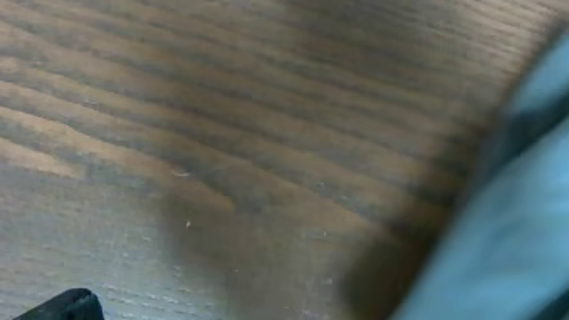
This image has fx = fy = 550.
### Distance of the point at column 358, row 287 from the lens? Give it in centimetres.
22.9 cm.

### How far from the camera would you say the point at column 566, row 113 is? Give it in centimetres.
24.4 cm.

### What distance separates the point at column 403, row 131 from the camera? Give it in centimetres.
24.2 cm.

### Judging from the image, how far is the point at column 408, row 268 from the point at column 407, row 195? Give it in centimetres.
3.2 cm.

